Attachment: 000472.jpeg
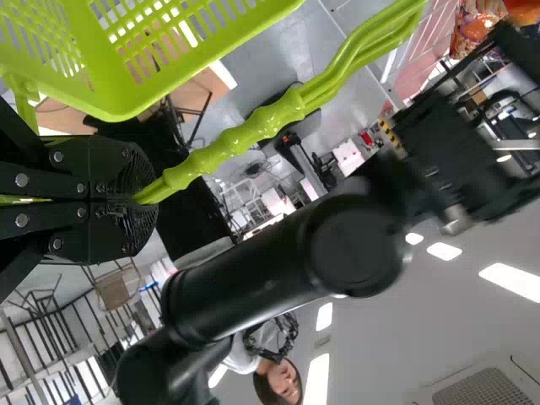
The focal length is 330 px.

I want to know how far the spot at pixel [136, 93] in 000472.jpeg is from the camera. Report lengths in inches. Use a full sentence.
Along the camera's viewing axis, the spot at pixel [136, 93] in 000472.jpeg is 12.2 in out.
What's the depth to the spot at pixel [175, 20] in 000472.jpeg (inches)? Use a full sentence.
The spot at pixel [175, 20] in 000472.jpeg lies at roughly 11.5 in from the camera.
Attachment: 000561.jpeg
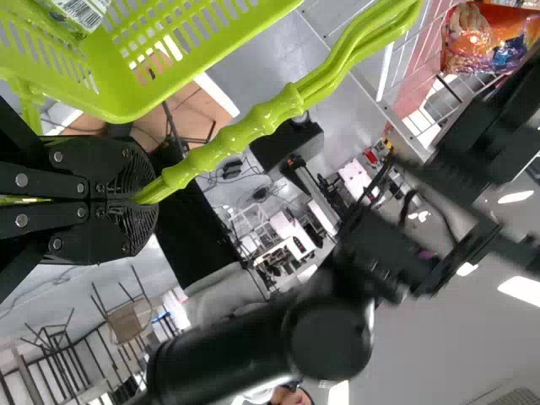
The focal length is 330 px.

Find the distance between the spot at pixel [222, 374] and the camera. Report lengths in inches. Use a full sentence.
From where the picture was taken, the spot at pixel [222, 374] is about 12.8 in away.
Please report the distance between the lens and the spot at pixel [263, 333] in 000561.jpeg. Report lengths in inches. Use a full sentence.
By my estimate, the spot at pixel [263, 333] in 000561.jpeg is 12.8 in from the camera.
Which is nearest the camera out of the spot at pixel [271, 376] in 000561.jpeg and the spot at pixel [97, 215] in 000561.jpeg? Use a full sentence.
Of the spot at pixel [271, 376] in 000561.jpeg and the spot at pixel [97, 215] in 000561.jpeg, the lower depth value goes to the spot at pixel [97, 215] in 000561.jpeg.
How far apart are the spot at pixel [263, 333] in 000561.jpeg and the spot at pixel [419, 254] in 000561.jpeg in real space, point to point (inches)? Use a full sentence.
The spot at pixel [263, 333] in 000561.jpeg and the spot at pixel [419, 254] in 000561.jpeg are 6.5 in apart.
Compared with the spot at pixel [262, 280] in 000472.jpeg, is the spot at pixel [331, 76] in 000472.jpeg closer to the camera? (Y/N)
Y
